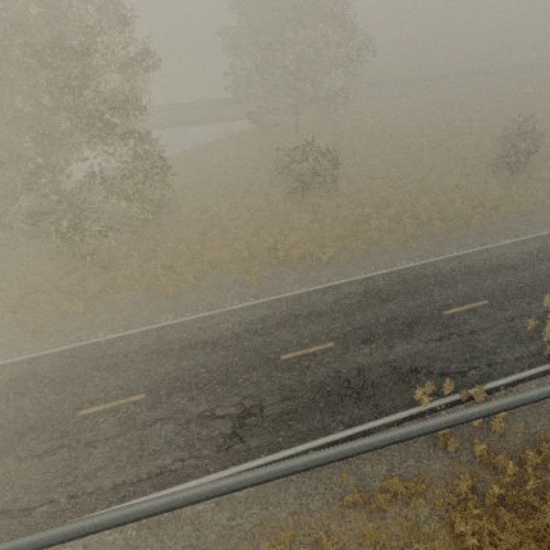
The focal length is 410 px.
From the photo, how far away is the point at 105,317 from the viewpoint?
62.3 ft

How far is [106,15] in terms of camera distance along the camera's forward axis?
56.3 ft

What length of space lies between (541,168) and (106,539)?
3222 centimetres

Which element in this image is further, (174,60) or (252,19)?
(174,60)

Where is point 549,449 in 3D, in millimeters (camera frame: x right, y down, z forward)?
(8642, 5471, 12695)

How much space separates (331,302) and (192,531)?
10.2m

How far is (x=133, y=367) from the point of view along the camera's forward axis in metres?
16.3

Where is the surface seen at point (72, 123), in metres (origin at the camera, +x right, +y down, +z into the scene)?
(-7.82, -5.89, 16.01)

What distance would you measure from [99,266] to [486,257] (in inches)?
759

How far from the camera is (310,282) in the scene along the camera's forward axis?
20089 mm

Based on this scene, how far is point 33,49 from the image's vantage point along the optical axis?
665 inches

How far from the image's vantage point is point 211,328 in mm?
17756

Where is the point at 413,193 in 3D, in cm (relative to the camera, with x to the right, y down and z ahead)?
(901, -528, 2597)

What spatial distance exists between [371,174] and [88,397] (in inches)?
880

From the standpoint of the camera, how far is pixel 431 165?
94.8 ft

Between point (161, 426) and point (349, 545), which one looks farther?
point (161, 426)

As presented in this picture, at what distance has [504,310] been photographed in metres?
17.4

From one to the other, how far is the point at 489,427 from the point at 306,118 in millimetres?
32119

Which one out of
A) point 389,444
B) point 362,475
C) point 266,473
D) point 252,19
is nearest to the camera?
point 266,473

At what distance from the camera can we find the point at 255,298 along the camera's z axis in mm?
19341

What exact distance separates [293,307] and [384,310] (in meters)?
4.01

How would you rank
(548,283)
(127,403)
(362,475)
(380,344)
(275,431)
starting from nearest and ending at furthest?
(362,475)
(275,431)
(127,403)
(380,344)
(548,283)

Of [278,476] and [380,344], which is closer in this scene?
[278,476]
